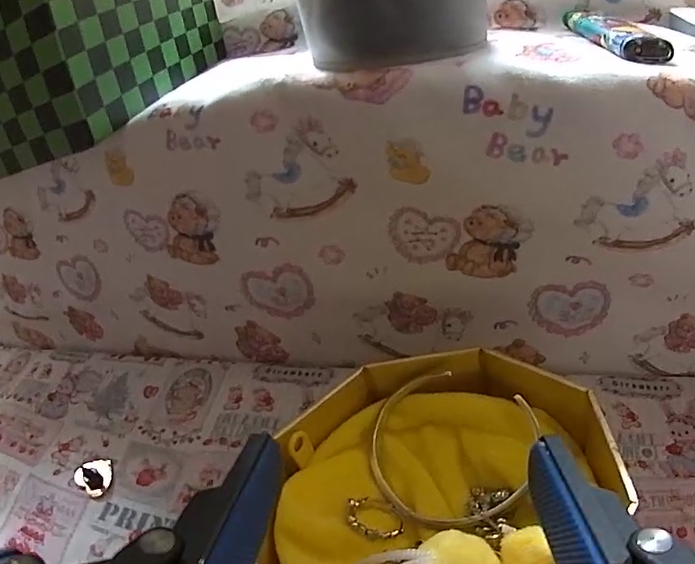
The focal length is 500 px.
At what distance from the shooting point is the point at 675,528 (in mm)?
140

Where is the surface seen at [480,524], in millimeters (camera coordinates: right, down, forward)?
(43, 80, 144)

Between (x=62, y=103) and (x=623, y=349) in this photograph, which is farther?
(x=623, y=349)

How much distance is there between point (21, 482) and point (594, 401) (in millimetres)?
287

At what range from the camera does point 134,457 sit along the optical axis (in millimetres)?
225

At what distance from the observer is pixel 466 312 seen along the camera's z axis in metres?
0.214

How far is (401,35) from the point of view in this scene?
166 mm

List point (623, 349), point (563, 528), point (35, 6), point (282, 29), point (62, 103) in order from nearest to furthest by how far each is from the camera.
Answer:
1. point (563, 528)
2. point (35, 6)
3. point (62, 103)
4. point (623, 349)
5. point (282, 29)

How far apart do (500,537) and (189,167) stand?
7.31 inches

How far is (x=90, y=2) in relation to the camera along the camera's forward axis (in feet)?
0.530

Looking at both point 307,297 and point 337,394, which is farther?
point 307,297

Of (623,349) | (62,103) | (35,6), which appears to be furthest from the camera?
(623,349)

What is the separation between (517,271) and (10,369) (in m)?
0.351

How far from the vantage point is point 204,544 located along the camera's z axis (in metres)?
0.072

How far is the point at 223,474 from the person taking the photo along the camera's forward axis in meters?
0.207

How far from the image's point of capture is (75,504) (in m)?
0.204

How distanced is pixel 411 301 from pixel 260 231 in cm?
7.3

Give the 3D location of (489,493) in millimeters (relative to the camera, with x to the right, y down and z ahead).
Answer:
(48, 74, 156)

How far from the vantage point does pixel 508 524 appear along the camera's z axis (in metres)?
0.141

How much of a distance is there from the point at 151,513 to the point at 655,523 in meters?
0.215

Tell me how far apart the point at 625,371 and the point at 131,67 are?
273mm

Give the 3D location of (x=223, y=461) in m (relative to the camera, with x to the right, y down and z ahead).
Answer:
(-0.059, 0.081, 0.213)

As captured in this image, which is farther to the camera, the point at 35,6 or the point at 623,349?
the point at 623,349
